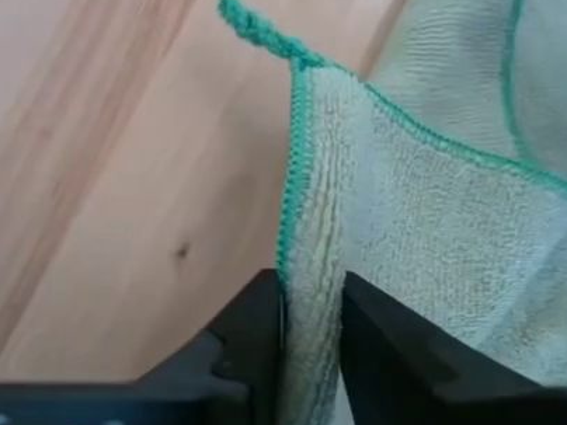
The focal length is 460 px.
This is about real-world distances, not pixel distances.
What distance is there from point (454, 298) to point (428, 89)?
0.228 ft

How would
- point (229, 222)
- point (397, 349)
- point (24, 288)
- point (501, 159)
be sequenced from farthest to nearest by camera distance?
point (501, 159), point (229, 222), point (24, 288), point (397, 349)

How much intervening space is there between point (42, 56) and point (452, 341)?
121 millimetres

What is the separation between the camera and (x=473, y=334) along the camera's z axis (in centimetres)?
13.7

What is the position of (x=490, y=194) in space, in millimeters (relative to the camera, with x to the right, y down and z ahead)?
(66, -6, 147)

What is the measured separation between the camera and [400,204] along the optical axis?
141 millimetres

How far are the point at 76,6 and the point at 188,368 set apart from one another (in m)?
0.113

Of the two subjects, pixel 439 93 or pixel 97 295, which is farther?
pixel 439 93

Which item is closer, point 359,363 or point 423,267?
point 359,363

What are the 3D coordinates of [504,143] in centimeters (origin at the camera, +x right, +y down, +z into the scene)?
(7.4, -2.3, 15.5)

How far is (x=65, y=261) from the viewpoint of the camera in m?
0.112

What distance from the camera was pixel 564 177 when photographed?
157 mm

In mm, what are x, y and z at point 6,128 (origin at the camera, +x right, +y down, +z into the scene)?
(-71, -21, 114)

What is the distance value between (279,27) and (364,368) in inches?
4.47

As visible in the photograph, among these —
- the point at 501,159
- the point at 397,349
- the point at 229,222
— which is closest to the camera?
the point at 397,349

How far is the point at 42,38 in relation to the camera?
4.81 inches

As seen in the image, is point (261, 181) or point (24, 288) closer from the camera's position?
point (24, 288)

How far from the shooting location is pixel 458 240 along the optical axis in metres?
0.142

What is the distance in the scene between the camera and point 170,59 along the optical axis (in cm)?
13.4

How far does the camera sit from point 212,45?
141 mm

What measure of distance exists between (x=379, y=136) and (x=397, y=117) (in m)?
0.012

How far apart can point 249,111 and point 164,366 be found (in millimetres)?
94

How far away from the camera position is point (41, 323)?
0.351 ft
